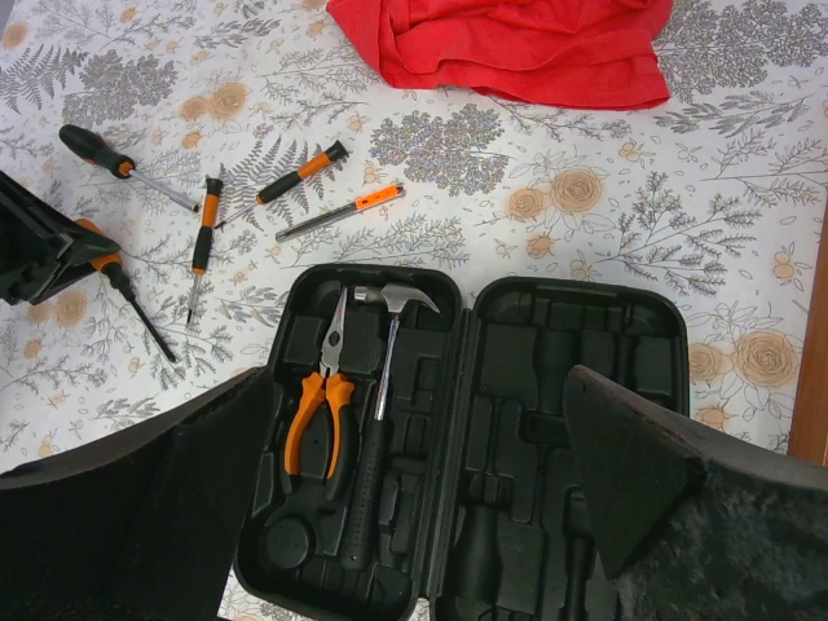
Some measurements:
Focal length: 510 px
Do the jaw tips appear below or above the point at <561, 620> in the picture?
Above.
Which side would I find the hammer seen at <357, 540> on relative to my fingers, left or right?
Left.
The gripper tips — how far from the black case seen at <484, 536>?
238mm.
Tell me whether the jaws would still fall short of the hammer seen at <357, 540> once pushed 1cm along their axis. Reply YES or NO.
YES.
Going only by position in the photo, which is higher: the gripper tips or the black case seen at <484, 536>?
The gripper tips.
